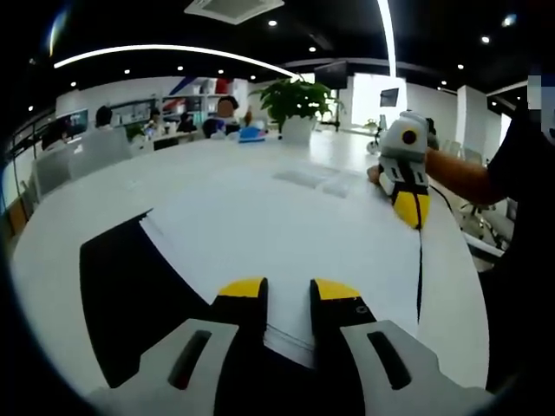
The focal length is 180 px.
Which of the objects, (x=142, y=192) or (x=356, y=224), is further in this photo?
(x=142, y=192)

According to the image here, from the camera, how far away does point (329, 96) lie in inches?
26.39

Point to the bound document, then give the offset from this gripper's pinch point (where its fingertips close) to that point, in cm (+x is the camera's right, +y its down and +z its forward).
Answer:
[286, 234], offset (0.3, -2.0, 5.2)

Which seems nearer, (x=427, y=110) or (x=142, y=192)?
(x=142, y=192)

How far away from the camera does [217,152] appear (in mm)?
591

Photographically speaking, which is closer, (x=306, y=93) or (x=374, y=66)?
(x=306, y=93)

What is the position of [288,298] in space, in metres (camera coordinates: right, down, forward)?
(0.002, 0.064, 0.111)

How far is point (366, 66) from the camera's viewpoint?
12.642 feet

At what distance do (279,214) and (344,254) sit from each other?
9.0cm

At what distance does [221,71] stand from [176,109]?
205.2 cm

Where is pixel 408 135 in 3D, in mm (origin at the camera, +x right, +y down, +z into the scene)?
(176, -97, 208)

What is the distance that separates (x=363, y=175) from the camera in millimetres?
358

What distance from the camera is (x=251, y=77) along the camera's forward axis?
541.9 cm

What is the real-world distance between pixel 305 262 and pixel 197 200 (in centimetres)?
18.1

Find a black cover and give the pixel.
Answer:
[130,286]

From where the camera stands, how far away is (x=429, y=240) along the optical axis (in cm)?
16.3

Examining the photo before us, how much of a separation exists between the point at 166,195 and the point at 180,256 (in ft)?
0.553

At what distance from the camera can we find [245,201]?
241 mm

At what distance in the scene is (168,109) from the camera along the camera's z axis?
3658 mm

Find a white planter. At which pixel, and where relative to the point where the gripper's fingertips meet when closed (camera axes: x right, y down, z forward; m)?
(297, 130), offset (0.052, -0.368, 0.635)

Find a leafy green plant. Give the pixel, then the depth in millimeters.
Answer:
(295, 98), 661 millimeters
